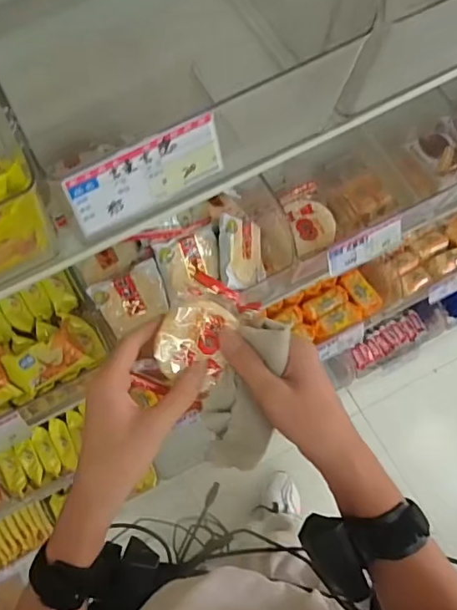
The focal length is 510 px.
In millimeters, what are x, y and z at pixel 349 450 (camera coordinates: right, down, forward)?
(94, 116, 408)

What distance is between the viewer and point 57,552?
0.356 meters

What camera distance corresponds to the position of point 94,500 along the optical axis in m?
0.354

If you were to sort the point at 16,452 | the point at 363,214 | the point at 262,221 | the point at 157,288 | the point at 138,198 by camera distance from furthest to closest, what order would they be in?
the point at 363,214
the point at 16,452
the point at 262,221
the point at 157,288
the point at 138,198

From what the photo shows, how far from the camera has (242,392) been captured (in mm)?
424

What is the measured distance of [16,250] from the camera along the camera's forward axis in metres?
0.359

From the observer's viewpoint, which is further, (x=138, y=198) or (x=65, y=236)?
(x=65, y=236)

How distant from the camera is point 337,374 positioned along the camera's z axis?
1.243 metres

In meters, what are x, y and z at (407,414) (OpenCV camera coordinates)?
(0.878, 0.554, 2.635)

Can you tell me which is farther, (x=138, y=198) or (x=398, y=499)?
(x=398, y=499)

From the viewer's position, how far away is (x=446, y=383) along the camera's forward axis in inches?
99.25

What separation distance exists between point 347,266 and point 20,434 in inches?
17.74

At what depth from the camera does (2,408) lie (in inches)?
22.68

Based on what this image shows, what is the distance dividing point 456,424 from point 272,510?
138.5 centimetres

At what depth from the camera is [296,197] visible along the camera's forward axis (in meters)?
0.717

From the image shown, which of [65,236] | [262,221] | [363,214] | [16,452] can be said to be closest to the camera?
[65,236]

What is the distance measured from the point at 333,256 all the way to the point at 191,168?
34.7 cm

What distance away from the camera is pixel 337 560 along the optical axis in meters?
0.400

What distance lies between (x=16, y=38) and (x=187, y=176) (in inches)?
13.08

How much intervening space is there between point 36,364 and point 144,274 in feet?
0.544

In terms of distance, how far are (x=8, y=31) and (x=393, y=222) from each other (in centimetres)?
48.6

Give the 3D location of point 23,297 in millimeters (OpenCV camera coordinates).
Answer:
(-268, -10, 639)

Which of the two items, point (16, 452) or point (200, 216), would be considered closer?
point (200, 216)
